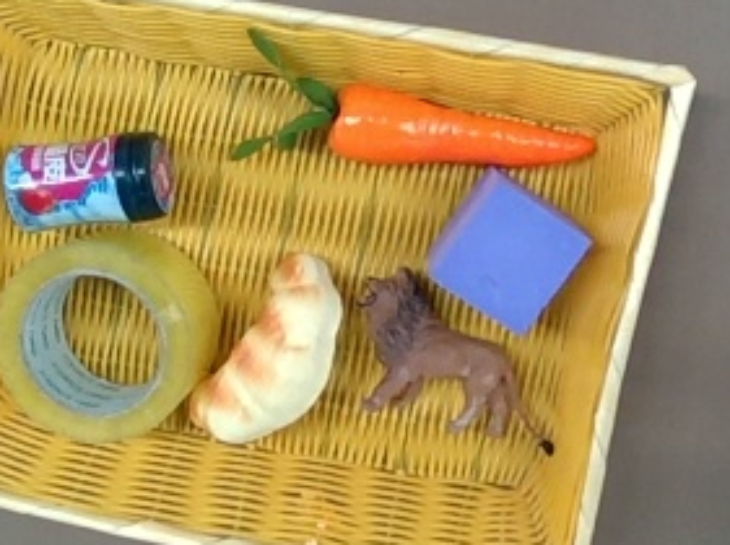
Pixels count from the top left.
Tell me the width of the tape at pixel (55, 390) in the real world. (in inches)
4.7 in.
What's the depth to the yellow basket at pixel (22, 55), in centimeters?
55.7 cm.
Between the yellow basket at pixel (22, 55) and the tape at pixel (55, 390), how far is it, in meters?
0.187 m.
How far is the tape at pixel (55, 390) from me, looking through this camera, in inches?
21.7 in.
